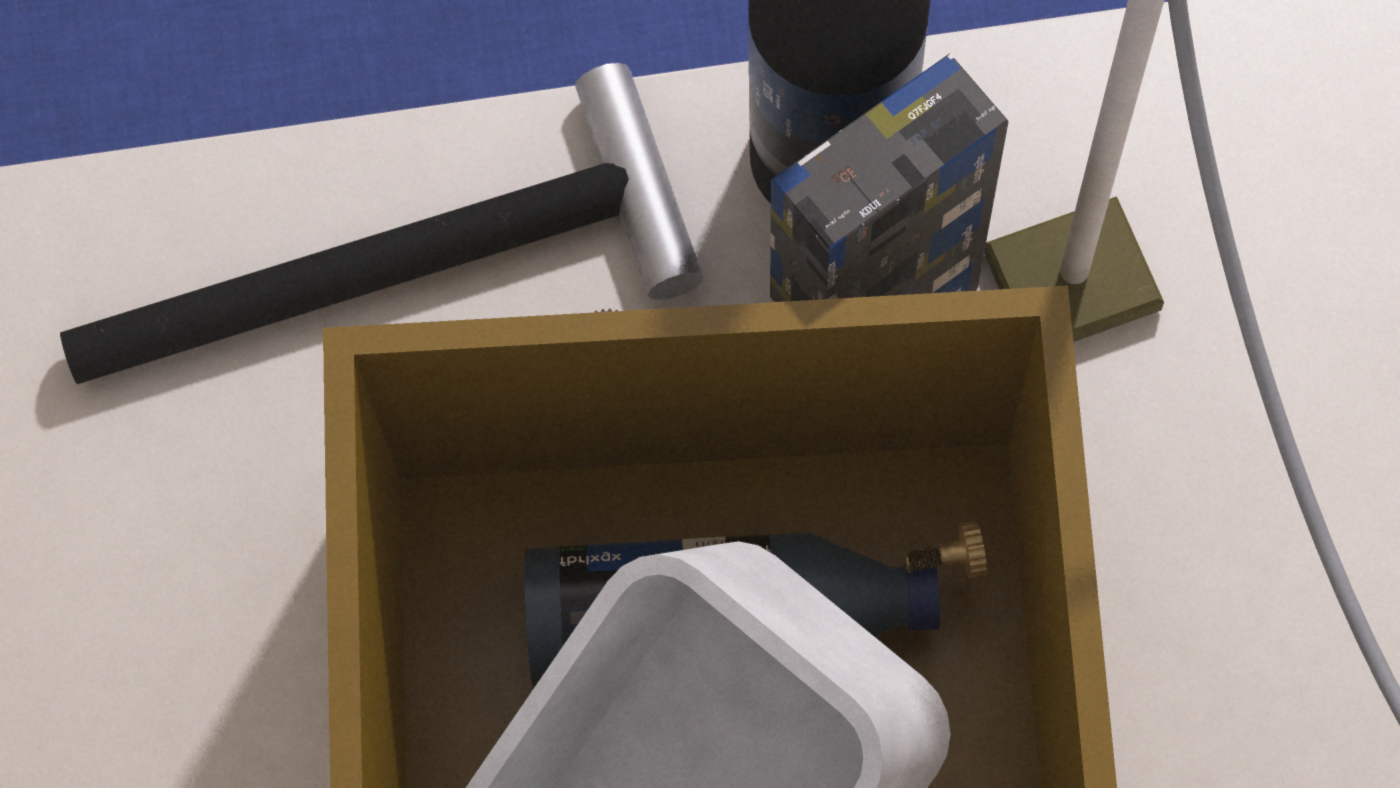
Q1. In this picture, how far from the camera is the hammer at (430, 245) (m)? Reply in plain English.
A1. The camera is 1.43 m from the hammer at (430, 245).

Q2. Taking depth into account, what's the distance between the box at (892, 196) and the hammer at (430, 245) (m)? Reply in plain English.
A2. It comes to 0.27 m.

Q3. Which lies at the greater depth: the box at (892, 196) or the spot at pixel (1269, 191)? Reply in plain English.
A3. My answer is the spot at pixel (1269, 191).

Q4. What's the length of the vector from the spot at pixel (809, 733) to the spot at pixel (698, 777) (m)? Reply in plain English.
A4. Somewhere around 0.05 m.

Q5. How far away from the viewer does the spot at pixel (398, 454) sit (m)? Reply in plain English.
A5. Close to 1.38 m.

